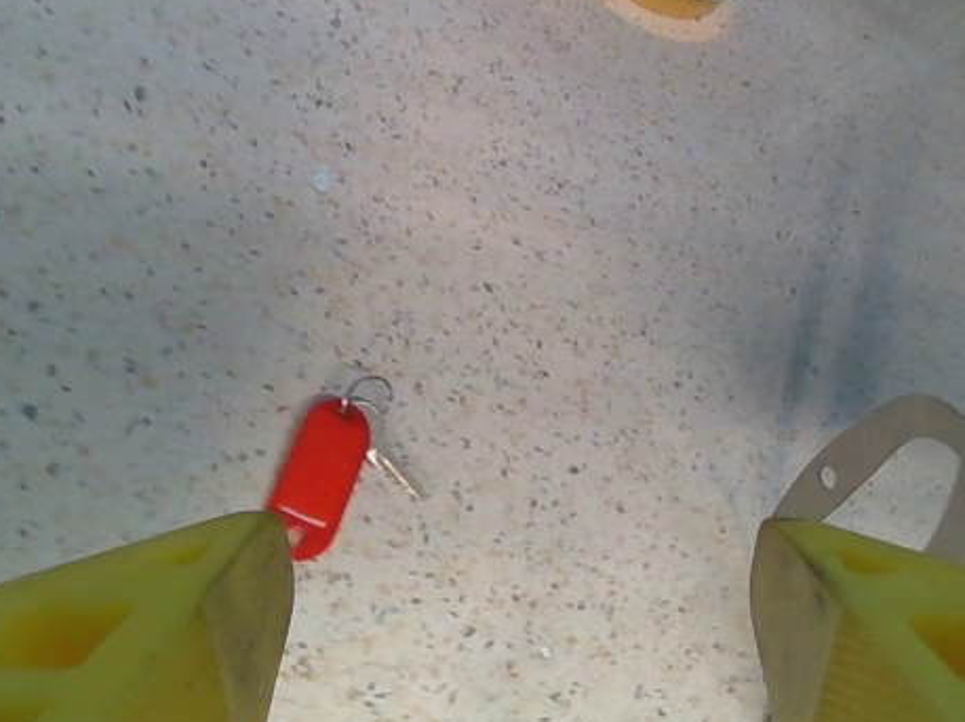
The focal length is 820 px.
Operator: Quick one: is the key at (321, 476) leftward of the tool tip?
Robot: yes
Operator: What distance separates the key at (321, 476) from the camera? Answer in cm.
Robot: 24.2 centimetres
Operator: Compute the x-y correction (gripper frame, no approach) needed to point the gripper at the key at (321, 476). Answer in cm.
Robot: left: 5.9 centimetres, down: 9.4 centimetres
